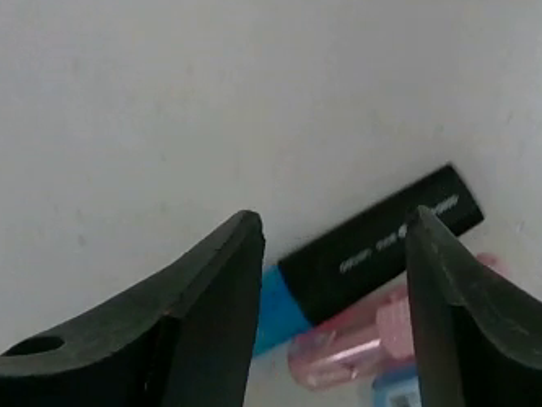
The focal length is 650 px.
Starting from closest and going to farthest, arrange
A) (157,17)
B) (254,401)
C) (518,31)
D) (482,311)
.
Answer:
(482,311) < (518,31) < (254,401) < (157,17)

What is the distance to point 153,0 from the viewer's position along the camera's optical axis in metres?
0.275

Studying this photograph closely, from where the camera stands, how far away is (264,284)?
24.4 cm

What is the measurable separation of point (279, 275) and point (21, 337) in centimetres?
11.8

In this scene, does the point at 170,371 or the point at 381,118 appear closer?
the point at 170,371

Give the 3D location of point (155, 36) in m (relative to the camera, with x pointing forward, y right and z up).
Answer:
(0.274, -0.048, 0.071)

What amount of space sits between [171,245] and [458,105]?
0.126 metres

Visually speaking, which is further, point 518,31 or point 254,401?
point 254,401

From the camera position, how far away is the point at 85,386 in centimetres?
5.7

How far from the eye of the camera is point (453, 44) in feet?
0.772

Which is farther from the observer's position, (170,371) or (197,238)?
(197,238)

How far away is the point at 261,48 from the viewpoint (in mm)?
259

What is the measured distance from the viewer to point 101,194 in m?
0.278

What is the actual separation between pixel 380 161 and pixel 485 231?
47mm

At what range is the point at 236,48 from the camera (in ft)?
0.862

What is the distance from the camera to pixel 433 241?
11.6 cm

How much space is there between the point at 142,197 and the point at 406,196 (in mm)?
108

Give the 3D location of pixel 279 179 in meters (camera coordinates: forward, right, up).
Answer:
(0.255, 0.004, 0.010)

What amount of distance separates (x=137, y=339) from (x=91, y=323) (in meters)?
0.011

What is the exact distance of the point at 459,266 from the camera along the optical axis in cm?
10.3

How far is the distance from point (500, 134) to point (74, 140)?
6.93 inches

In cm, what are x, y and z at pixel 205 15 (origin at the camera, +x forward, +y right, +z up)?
(26.7, -2.7, 7.8)

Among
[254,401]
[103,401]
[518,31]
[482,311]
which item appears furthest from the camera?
[254,401]
